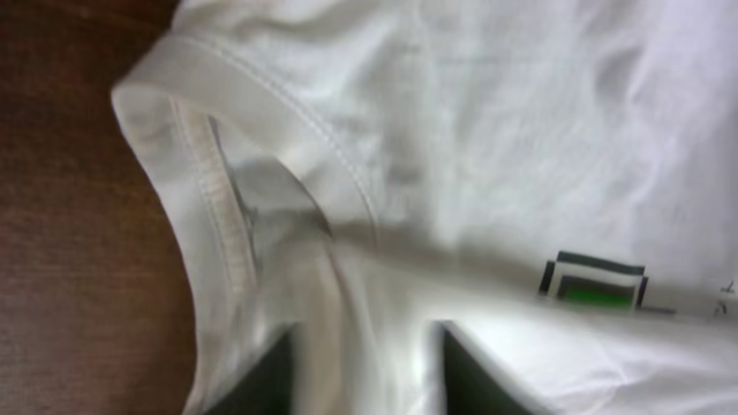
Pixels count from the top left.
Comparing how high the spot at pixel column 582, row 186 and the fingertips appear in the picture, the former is higher.
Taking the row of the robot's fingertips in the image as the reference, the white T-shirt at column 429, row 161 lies above it.
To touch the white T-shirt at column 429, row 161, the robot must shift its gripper 2 cm to the right, 2 cm up and 7 cm forward.
